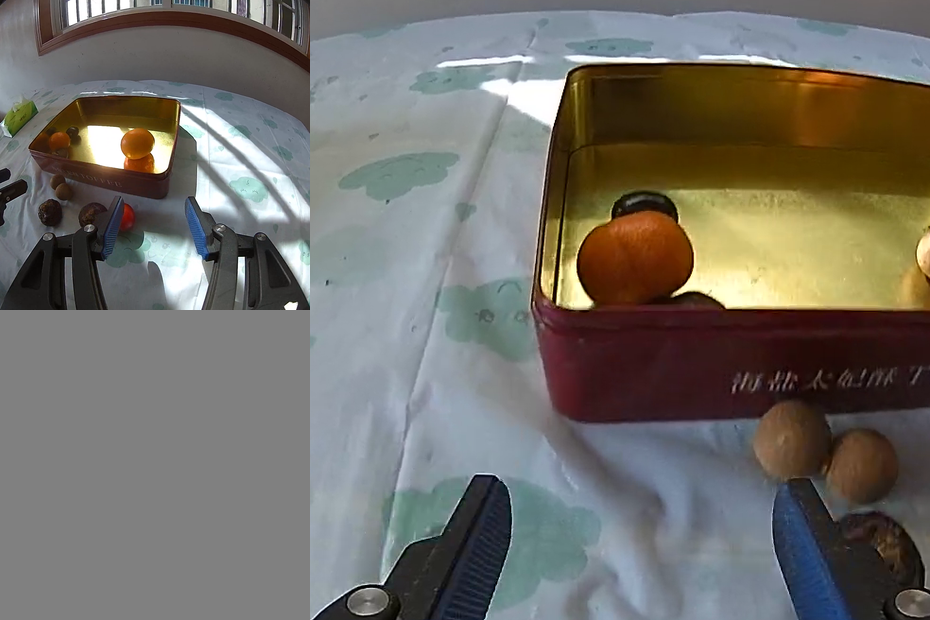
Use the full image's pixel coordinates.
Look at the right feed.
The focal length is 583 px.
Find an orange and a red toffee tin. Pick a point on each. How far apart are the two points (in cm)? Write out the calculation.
Orange: pixel (634, 258), depth ≈ 19.7 cm
Red toffee tin: pixel (825, 367), depth ≈ 17.4 cm
Difference in the image plane ≈ 6.9 cm
Depth difference = 19.7 − 17.4 = 2.3 cm
Total distance = √(difference in the image plane² + depth difference²) = √(6.9² + 2.3²) = 7.3 cm
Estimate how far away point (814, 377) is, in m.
0.177
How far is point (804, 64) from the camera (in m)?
0.401
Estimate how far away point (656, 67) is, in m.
0.272
